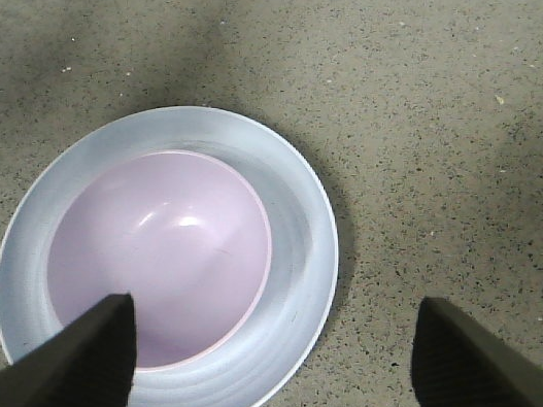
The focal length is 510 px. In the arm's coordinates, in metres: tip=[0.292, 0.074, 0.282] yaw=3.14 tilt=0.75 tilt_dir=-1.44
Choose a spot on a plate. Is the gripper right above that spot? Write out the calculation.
Plate: at (183, 402)
Going straight down, the gripper lands at: (314, 375)
Gap right in the picture ≈ -0.078 m
Gap up in the picture ≈ -0.016 m
Picture right, in the arm's axes = (cos(yaw), sin(yaw)) = (cos(3.14), sin(3.14)) = (-1.000, 0.002)
Picture up, in the arm's axes = (-sin(yaw), cos(yaw)) = (-0.002, -1.000)
Move = gap right · picture right + gap up · picture up = -0.078 · (-1.000, 0.002) + (-0.016) · (-0.002, -1.000) = (0.078, 0.016) m
Goal = tip + move = (0.292, 0.074) + (0.078, 0.016) = (0.370, 0.090) m
Length of the move = √(0.078² + 0.016²) = 0.080 m
Lined up (within 0.02 m)? 0.080 ≥ 0.02, so no
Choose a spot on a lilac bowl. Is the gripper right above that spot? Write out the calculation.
Lilac bowl: at (168, 229)
Going straight down, the gripper lands at: (314, 375)
Gap right in the picture ≈ -0.100 m
Gap up in the picture ≈ 0.096 m
Picture right, in the arm's axes = (cos(yaw), sin(yaw)) = (cos(3.14), sin(3.14)) = (-1.000, 0.002)
Picture up, in the arm's axes = (-sin(yaw), cos(yaw)) = (-0.002, -1.000)
Move = gap right · picture right + gap up · picture up = -0.100 · (-1.000, 0.002) + 0.096 · (-0.002, -1.000) = (0.100, -0.096) m
Goal = tip + move = (0.292, 0.074) + (0.100, -0.096) = (0.392, -0.022) m
Length of the move = √(0.100² + (-0.096)²) = 0.139 m
Lined up (within 0.02 m)? 0.139 ≥ 0.02, so no
